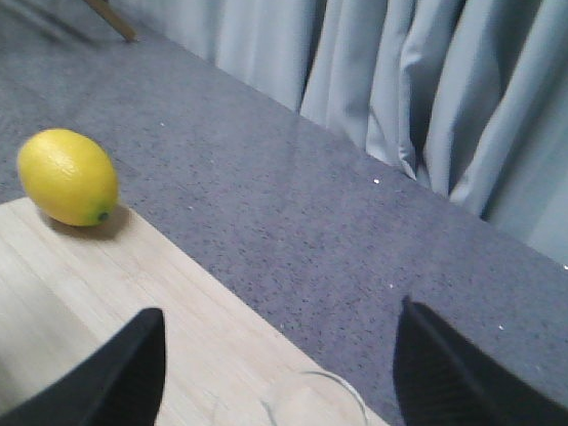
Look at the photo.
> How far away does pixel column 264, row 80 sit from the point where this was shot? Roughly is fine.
30 in, roughly.
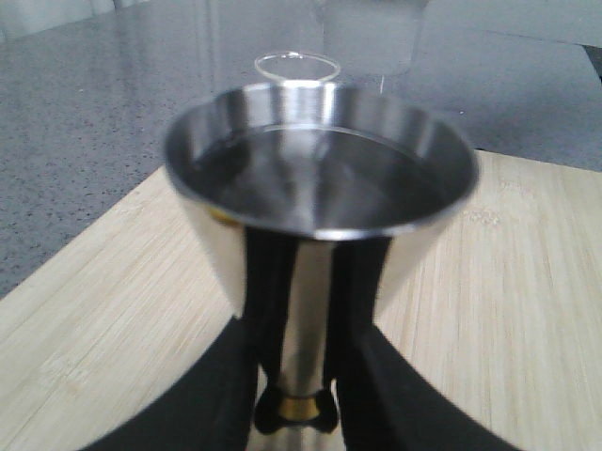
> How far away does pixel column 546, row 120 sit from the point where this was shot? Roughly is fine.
17 in, roughly.
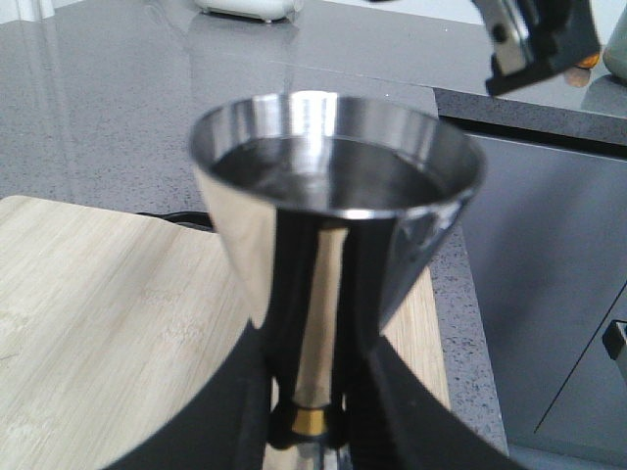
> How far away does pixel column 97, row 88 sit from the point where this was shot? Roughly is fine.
22 in, roughly.
